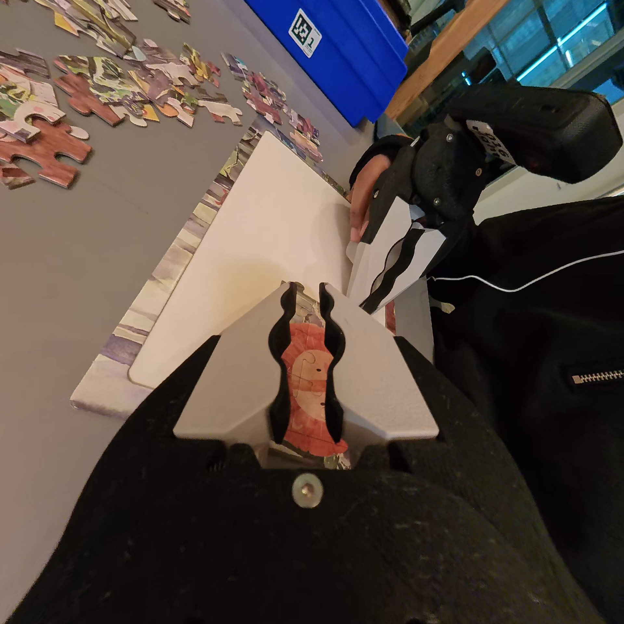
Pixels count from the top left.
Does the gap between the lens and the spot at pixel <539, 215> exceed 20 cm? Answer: Yes
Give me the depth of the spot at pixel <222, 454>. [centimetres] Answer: 6.1
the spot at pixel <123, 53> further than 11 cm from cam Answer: Yes
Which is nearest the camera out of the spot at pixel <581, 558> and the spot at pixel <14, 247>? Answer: spot at pixel <14, 247>
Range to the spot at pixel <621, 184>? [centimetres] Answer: 228.4
